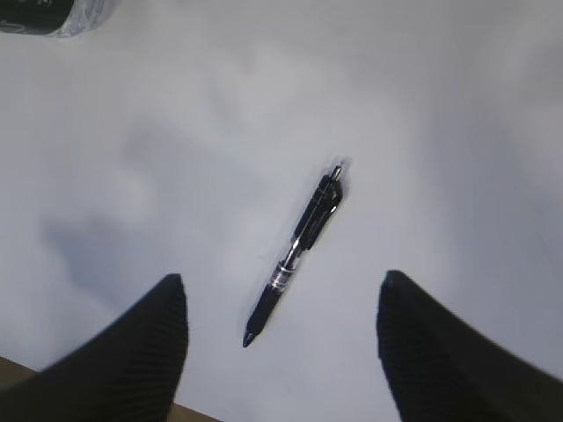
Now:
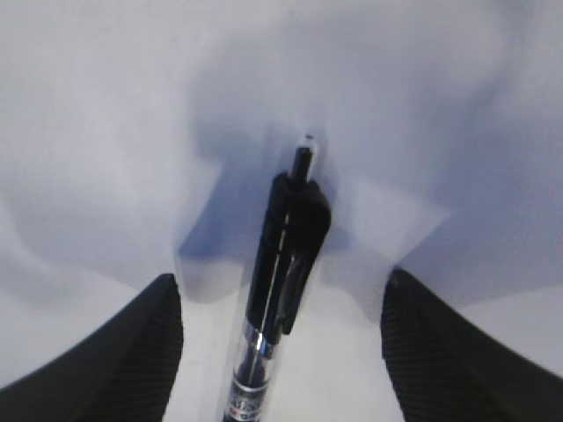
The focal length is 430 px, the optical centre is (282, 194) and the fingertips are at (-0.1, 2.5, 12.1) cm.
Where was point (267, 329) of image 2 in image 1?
[302, 240]
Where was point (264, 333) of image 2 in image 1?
[299, 241]
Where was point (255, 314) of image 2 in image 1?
[298, 230]
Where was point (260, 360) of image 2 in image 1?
[294, 256]
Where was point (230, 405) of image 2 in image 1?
[271, 278]
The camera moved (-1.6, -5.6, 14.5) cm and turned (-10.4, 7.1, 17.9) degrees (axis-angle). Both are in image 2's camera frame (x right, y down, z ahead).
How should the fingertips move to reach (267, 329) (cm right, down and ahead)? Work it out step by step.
Same point in image 1: (302, 240)
Lens distortion: small
Corrected for the turn = (302, 240) rotated by (10.4, -7.1, -17.9) degrees = (250, 163)
Shift in y = 163 - 329 = -166 px
Pixels from centre = 163 - 194 = -31 px
Depth = (focal length * move down - pixels from centre * move ahead) / shift = (430 * (-5.6) - (-31) * 14.5) / (-166) = (-2408 - (-449.5)) / (-166) = -1958.5 / (-166) = 11.8 cm
Right of the camera = (x - centre x) * depth / focal length = (267 - 282) * 11.8 / 430 = -0.4 cm
Down from the camera = (y - centre y) * depth / focal length = (329 - 194) * 11.8 / 430 = 3.7 cm
From the fingertips = (right, down, depth) - fingertips = (-0.4, 3.7, 11.8) - (-0.1, 2.5, 12.1) = (-0.3, 1.2, -0.3) cm
If I closed now, would that point be between the fingertips? yes
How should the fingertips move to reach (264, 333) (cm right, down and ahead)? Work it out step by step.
Same point in image 1: (299, 241)
Lens distortion: small
Corrected for the turn = (299, 241) rotated by (10.4, -7.1, -17.9) degrees = (248, 165)
Shift in y = 165 - 333 = -168 px
Pixels from centre = 165 - 194 = -29 px
Depth = (focal length * move down - pixels from centre * move ahead) / shift = (430 * (-5.6) - (-29) * 14.5) / (-168) = (-2408 - (-420.5)) / (-168) = -1987.5 / (-168) = 11.8 cm
Right of the camera = (x - centre x) * depth / focal length = (264 - 282) * 11.8 / 430 = -0.5 cm
Down from the camera = (y - centre y) * depth / focal length = (333 - 194) * 11.8 / 430 = 3.8 cm
From the fingertips = (right, down, depth) - fingertips = (-0.5, 3.8, 11.8) - (-0.1, 2.5, 12.1) = (-0.4, 1.3, -0.3) cm
If I closed now, would that point be between the fingertips? maybe
